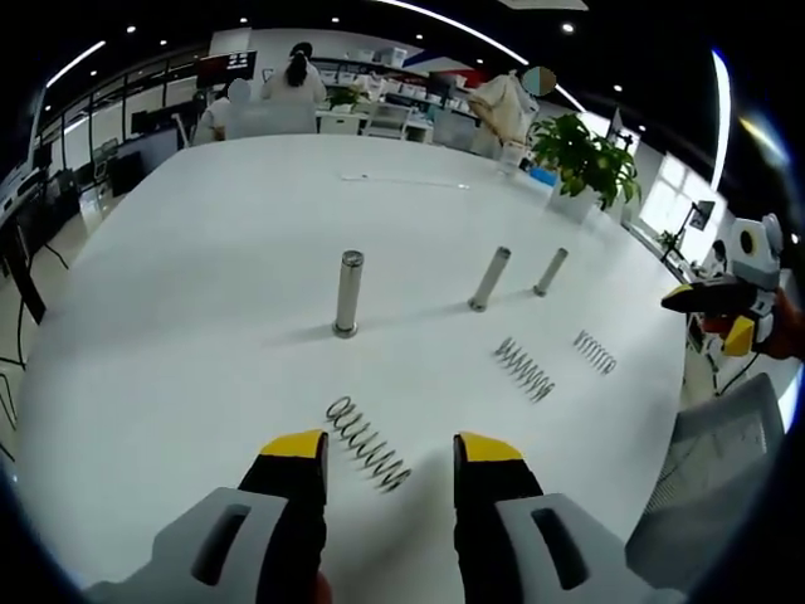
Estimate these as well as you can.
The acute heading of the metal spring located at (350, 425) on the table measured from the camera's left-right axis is 48°.
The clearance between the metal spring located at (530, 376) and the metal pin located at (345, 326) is 104 mm.
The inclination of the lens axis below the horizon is 40°.
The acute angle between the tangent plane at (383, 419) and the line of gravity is 90°.
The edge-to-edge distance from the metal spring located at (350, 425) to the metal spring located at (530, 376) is 105 mm.
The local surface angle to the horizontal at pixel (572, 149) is 82°.
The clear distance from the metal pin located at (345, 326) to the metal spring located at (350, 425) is 44 mm.
